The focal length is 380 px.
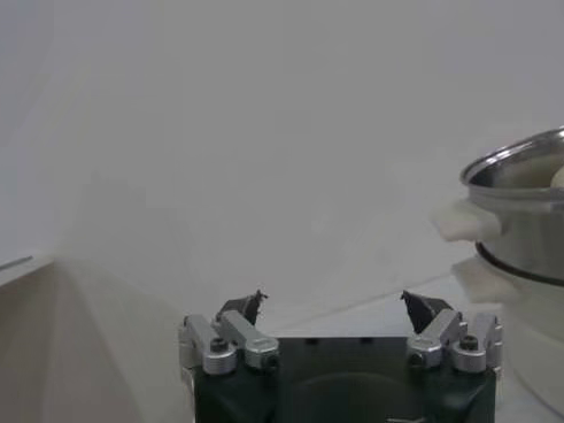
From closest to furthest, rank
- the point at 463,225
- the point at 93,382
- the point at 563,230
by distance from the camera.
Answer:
the point at 563,230 < the point at 463,225 < the point at 93,382

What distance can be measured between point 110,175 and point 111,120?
0.086 metres

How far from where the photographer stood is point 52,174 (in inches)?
24.70

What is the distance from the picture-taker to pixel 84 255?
65.4cm

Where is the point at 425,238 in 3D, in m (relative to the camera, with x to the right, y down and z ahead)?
(0.252, 0.047, 0.645)

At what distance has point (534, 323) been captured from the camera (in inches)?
11.45

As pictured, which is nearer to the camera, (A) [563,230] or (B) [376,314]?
(A) [563,230]

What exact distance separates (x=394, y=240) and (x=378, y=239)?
0.094 ft

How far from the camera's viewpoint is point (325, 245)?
649 mm

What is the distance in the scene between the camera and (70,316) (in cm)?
67.7

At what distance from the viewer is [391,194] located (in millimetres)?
631

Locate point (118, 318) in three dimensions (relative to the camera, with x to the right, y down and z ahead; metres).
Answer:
(-0.282, 0.187, 0.678)

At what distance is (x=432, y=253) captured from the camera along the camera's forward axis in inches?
25.58

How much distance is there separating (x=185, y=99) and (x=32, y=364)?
21.23 inches

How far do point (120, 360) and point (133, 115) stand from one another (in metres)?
0.428

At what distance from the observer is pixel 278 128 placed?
2.006 ft

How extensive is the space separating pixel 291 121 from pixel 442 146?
0.256m

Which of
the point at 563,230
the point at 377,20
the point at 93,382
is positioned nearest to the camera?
the point at 563,230

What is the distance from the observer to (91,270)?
0.660 metres

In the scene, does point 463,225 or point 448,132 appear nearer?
point 463,225

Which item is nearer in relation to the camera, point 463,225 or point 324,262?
point 463,225

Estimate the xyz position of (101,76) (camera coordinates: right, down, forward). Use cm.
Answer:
(-27.2, -20.4, 59.8)

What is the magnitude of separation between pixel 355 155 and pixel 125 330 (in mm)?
500
